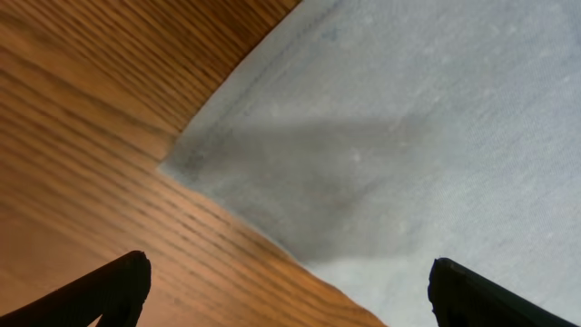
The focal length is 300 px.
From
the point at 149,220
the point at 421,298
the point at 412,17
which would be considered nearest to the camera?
the point at 412,17

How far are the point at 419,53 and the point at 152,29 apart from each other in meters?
0.106

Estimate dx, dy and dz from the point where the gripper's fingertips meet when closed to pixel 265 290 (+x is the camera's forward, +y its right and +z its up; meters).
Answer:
(0.066, -0.013, -0.035)

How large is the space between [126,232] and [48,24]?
94mm

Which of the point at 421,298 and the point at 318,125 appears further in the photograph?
the point at 421,298

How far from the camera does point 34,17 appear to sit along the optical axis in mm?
112

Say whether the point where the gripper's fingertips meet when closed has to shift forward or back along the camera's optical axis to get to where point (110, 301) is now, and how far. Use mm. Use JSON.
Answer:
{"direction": "back", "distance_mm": 19}

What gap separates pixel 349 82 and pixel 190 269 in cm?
12.2

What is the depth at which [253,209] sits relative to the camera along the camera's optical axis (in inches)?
5.60

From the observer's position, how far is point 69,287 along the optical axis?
0.068 metres

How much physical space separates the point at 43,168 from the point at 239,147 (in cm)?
9.1

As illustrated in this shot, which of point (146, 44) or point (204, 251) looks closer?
point (146, 44)

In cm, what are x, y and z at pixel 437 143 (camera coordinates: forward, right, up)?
(13.2, 6.5, 1.0)

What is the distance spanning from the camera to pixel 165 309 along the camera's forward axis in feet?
0.538

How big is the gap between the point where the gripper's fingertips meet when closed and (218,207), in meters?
0.059

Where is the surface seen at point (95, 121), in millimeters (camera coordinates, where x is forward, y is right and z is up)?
(126, -84, 19)

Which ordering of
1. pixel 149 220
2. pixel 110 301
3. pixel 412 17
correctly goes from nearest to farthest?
pixel 110 301 → pixel 412 17 → pixel 149 220

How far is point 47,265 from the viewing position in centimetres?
15.3

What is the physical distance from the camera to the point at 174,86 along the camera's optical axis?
121mm

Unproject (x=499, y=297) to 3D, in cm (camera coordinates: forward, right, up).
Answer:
(6.7, 4.8, -3.1)

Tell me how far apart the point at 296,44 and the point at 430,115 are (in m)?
0.065

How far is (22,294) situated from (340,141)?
0.189 metres

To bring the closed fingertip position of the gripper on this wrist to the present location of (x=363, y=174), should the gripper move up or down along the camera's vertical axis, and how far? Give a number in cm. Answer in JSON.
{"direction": "up", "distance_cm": 2.9}

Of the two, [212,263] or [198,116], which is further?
[212,263]

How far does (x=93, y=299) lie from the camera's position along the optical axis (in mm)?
70

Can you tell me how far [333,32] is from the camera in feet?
0.377

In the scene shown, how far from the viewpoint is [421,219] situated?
0.146 m
